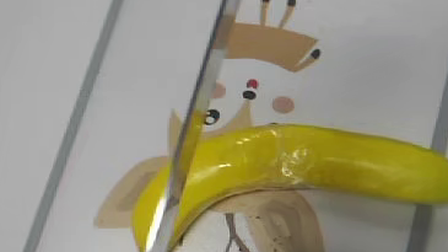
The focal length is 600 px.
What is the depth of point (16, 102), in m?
0.408
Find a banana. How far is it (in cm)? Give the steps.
Location: (265, 157)
Opposite edges: (185, 191), (434, 152)
Apparent size = √((434 - 185)² + (191 - 152)²) = 252 px
Physical size ≈ 12.9 cm
Depth = focal length · physical size / apparent size = 600 · 12.9 / 252 = 30.7 cm
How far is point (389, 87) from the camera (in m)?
0.347
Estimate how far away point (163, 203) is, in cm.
33.0
